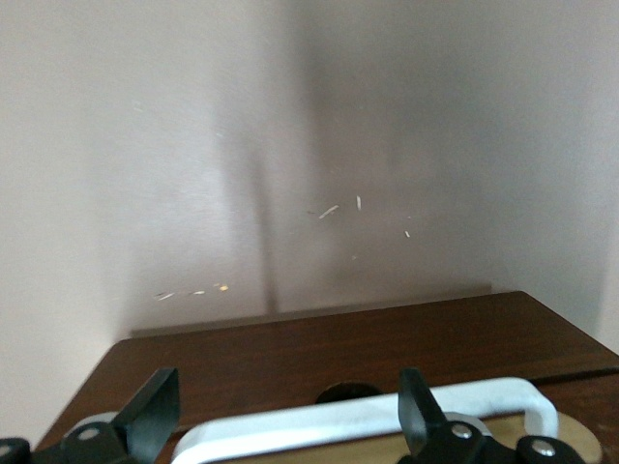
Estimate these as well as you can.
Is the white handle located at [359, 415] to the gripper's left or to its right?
It's right for the white handle located at [359, 415].
